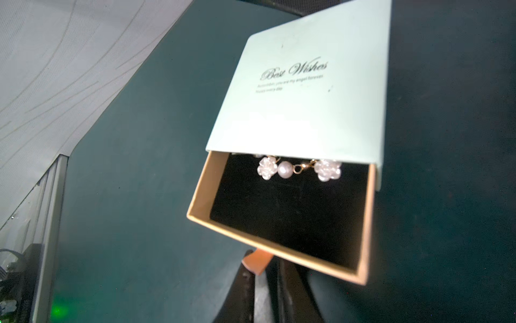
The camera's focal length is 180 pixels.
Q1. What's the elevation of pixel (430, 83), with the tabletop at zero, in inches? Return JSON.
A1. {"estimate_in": 0.0}

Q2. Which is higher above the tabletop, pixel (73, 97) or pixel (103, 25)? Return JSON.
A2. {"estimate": "pixel (103, 25)"}

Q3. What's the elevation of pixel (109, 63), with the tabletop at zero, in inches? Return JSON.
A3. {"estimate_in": 1.4}

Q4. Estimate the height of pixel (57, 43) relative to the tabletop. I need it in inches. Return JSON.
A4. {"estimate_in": 4.0}

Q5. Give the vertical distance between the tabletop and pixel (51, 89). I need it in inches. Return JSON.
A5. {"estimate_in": 2.8}

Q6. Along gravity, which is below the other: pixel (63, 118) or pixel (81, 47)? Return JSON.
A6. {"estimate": "pixel (63, 118)"}

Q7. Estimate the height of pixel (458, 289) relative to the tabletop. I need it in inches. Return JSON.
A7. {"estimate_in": 0.0}

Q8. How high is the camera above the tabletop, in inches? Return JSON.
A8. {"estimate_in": 4.3}

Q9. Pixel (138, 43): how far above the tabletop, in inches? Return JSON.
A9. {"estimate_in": 0.9}

